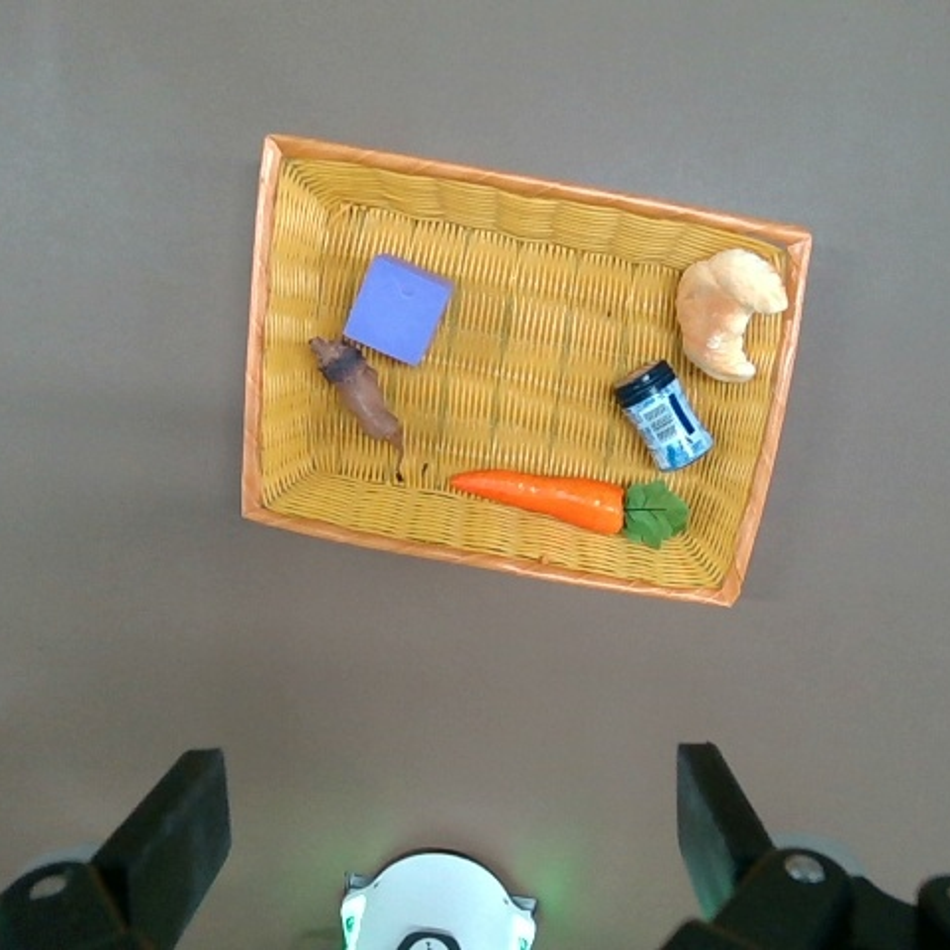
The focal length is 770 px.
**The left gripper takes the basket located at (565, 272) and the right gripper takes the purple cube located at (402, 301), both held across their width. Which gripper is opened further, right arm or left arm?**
left arm

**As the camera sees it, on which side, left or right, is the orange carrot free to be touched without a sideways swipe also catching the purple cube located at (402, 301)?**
right

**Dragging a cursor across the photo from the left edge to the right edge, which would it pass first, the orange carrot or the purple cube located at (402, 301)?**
the purple cube

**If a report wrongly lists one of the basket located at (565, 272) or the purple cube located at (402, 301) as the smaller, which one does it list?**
the basket

